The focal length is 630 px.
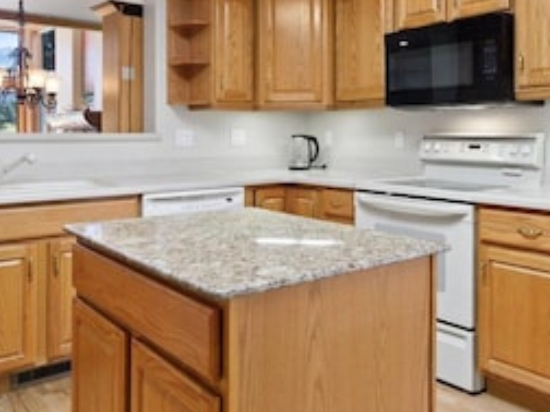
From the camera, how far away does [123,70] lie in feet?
13.4

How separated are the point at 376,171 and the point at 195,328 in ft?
9.23

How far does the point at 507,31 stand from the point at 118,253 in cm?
212

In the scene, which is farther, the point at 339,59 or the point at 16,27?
the point at 16,27

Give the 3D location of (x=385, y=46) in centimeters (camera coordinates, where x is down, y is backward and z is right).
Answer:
(-89, -343, 63)

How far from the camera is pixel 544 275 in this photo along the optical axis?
241 centimetres

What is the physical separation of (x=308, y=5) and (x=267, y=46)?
36 centimetres

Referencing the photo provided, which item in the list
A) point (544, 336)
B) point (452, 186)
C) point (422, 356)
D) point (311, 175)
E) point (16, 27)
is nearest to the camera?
point (422, 356)

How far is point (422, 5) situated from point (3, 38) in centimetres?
292

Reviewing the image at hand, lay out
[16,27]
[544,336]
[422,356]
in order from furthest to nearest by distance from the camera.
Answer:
[16,27]
[544,336]
[422,356]

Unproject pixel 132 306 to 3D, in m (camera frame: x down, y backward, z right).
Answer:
(0.23, -1.55, -0.33)

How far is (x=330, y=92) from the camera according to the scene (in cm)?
382

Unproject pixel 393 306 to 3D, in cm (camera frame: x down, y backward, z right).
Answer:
(23, -146, 28)

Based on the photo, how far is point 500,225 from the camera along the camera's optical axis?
8.39ft

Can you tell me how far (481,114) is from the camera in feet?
10.8

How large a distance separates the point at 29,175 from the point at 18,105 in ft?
3.21

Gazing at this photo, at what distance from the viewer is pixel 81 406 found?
1883 mm

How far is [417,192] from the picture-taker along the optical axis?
2908 millimetres

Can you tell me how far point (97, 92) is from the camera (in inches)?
182

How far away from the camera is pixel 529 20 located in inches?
106

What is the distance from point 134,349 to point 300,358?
0.45 metres

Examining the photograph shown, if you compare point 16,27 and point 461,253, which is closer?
point 461,253

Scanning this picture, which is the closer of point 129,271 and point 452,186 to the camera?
point 129,271
